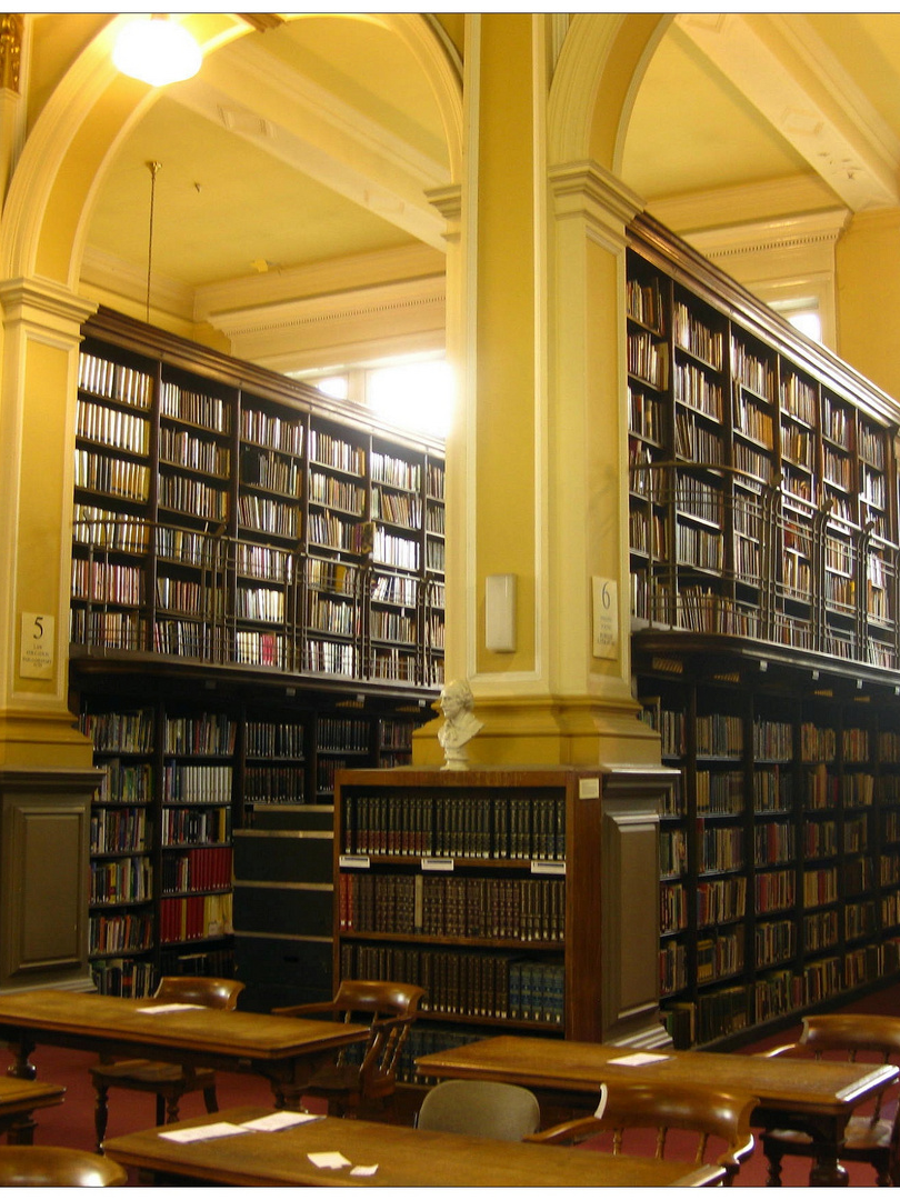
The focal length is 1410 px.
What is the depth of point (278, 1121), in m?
3.324
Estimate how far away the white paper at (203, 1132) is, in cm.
317.4
